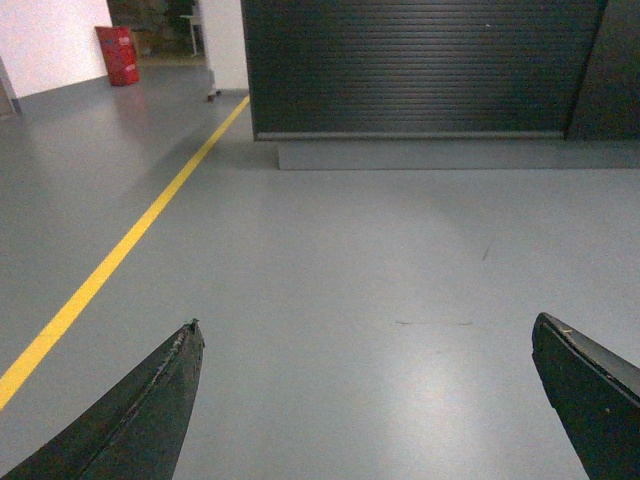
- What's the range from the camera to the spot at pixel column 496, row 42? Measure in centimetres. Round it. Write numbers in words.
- One hundred forty-eight centimetres
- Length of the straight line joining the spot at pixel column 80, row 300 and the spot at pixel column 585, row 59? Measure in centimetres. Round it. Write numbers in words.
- One hundred eighty-eight centimetres
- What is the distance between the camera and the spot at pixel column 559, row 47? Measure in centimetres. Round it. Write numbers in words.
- One hundred forty-nine centimetres
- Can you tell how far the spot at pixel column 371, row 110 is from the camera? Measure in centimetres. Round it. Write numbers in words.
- One hundred fifty-eight centimetres
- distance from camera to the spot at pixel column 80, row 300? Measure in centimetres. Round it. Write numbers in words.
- One hundred two centimetres
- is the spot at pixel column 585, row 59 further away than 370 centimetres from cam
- No
